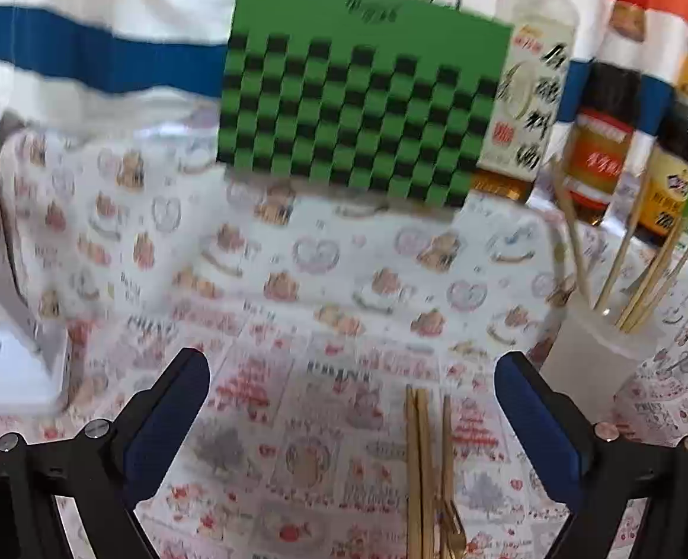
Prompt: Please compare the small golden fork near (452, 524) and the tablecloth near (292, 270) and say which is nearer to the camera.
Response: small golden fork

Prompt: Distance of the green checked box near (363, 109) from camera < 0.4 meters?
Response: yes

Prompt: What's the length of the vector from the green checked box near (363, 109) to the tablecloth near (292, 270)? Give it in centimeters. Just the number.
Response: 14.1

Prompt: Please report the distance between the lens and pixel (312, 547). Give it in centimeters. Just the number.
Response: 16.3

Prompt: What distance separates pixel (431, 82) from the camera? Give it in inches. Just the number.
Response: 7.6

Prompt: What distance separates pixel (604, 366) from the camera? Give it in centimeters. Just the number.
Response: 23.1

